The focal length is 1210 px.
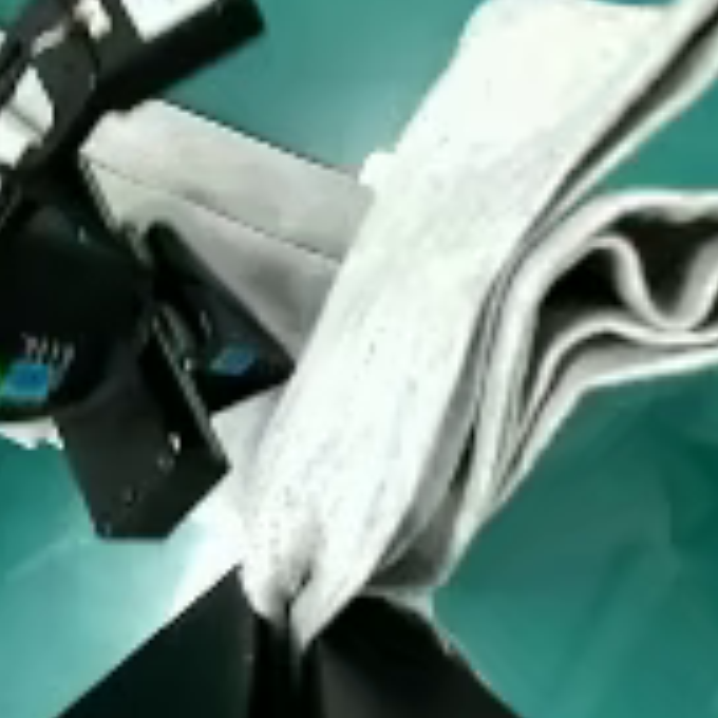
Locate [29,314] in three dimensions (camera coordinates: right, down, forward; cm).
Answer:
(-8.3, -1.2, 30.0)

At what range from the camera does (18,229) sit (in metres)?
0.292

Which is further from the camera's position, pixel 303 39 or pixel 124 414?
pixel 303 39

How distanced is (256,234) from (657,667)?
20.9 centimetres

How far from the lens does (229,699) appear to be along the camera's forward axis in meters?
0.117

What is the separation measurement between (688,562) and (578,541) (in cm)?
3.6

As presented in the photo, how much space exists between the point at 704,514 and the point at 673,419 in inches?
1.32

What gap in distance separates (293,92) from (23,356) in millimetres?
199

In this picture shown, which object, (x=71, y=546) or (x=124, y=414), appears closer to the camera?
(x=124, y=414)

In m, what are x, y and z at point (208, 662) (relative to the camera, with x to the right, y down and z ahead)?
(-0.016, 0.032, 0.125)

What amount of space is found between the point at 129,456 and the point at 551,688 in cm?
18.7

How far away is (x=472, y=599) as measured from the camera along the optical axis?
17.34 inches

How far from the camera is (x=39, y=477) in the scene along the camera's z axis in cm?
48.6

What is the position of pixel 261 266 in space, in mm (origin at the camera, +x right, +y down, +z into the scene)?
(-37, -35, 455)

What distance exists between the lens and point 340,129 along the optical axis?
459 mm

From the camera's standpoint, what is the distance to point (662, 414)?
42.6 cm

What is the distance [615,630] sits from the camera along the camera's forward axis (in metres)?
0.427

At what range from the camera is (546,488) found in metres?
0.435

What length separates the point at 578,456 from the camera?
43.3cm

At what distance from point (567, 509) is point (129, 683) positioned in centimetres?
32.7
